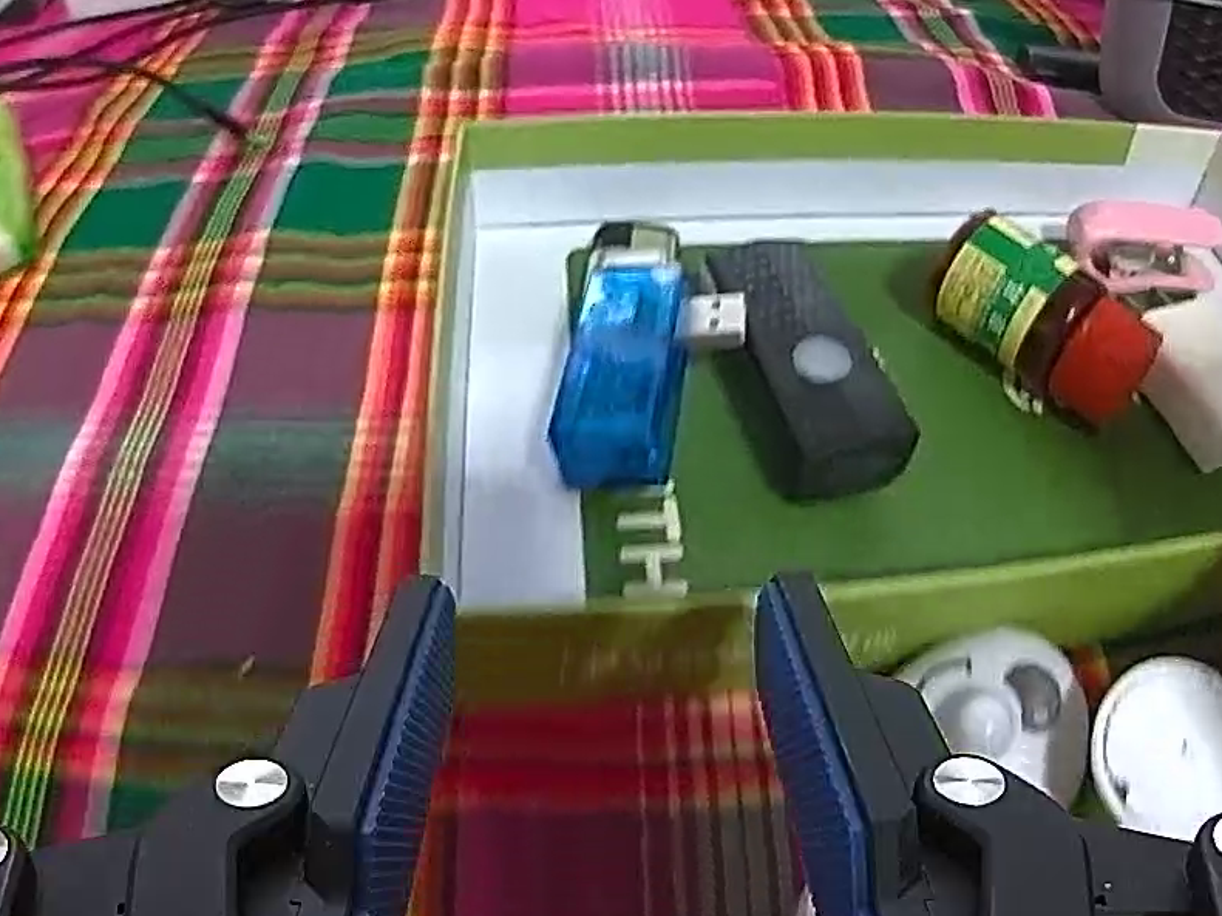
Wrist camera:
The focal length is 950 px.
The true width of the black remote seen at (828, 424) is 0.030 m.
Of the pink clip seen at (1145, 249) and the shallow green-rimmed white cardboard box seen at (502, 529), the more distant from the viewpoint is the pink clip.
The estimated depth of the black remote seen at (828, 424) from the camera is 0.184 m.
